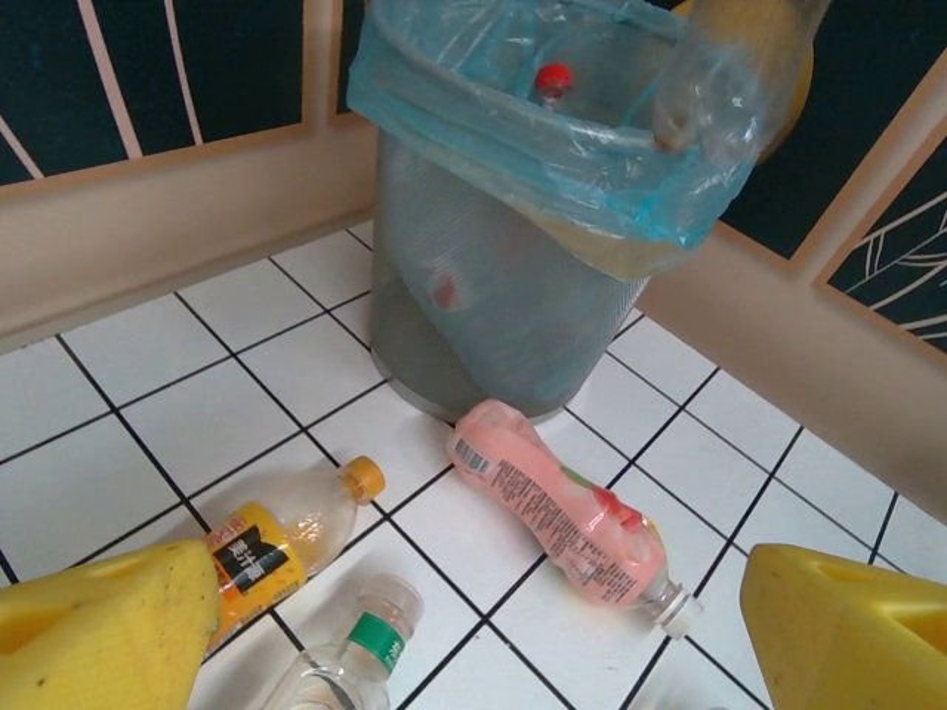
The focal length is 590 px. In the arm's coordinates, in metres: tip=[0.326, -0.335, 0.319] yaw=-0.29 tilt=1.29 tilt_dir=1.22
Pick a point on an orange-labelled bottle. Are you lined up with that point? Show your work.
Orange-labelled bottle: at (274, 548)
Where the gripper would land, going straight down: below the image
Error right in the image ≈ -0.062 m
Error up in the image ≈ 0.125 m
Image right, in the arm's axes = (cos(yaw), sin(yaw)) = (cos(-0.29), sin(-0.29)) = (0.958, -0.286)
Image up, in the arm's axes = (-sin(yaw), cos(yaw)) = (0.286, 0.958)
Move = error right · image right + error up · image up = -0.062 · (0.958, -0.286) + 0.125 · (0.286, 0.958) = (-0.024, 0.137) m
New position = tip + move = (0.326, -0.335) + (-0.024, 0.137) = (0.302, -0.198) m
Distance to move = √((-0.024)² + 0.137²) = 0.139 m
Lined up (within 0.02 m)? 0.139 ≥ 0.02, so no
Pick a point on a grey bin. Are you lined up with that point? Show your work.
Grey bin: at (496, 289)
Where the gripper would land, going straight down: below the image
Error right in the image ≈ 0.047 m
Error up in the image ≈ 0.276 m
Image right, in the arm's axes = (cos(yaw), sin(yaw)) = (cos(-0.29), sin(-0.29)) = (0.958, -0.286)
Image up, in the arm's axes = (-sin(yaw), cos(yaw)) = (0.286, 0.958)
Move = error right · image right + error up · image up = 0.047 · (0.958, -0.286) + 0.276 · (0.286, 0.958) = (0.124, 0.251) m
New position = tip + move = (0.326, -0.335) + (0.124, 0.251) = (0.450, -0.084) m
Distance to move = √(0.124² + 0.251²) = 0.280 m
Lined up (within 0.02 m)? 0.280 ≥ 0.02, so no
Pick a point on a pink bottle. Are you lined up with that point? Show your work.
Pink bottle: at (571, 511)
Where the gripper would land, going straight down: below the image
Error right in the image ≈ 0.123 m
Error up in the image ≈ 0.173 m
Image right, in the arm's axes = (cos(yaw), sin(yaw)) = (cos(-0.29), sin(-0.29)) = (0.958, -0.286)
Image up, in the arm's axes = (-sin(yaw), cos(yaw)) = (0.286, 0.958)
Move = error right · image right + error up · image up = 0.123 · (0.958, -0.286) + 0.173 · (0.286, 0.958) = (0.167, 0.131) m
New position = tip + move = (0.326, -0.335) + (0.167, 0.131) = (0.493, -0.204) m
Distance to move = √(0.167² + 0.131²) = 0.212 m
Lined up (within 0.02 m)? 0.212 ≥ 0.02, so no
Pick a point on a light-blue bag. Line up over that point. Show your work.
Light-blue bag: at (591, 150)
Where the gripper would land, going straight down: below the image
Error right in the image ≈ 0.064 m
Error up in the image ≈ 0.240 m
Image right, in the arm's axes = (cos(yaw), sin(yaw)) = (cos(-0.29), sin(-0.29)) = (0.958, -0.286)
Image up, in the arm's axes = (-sin(yaw), cos(yaw)) = (0.286, 0.958)
Move = error right · image right + error up · image up = 0.064 · (0.958, -0.286) + 0.240 · (0.286, 0.958) = (0.130, 0.212) m
New position = tip + move = (0.326, -0.335) + (0.130, 0.212) = (0.456, -0.123) m
Distance to move = √(0.130² + 0.212²) = 0.249 m
Already lined up (within 0.02 m)? 0.249 ≥ 0.02, so no
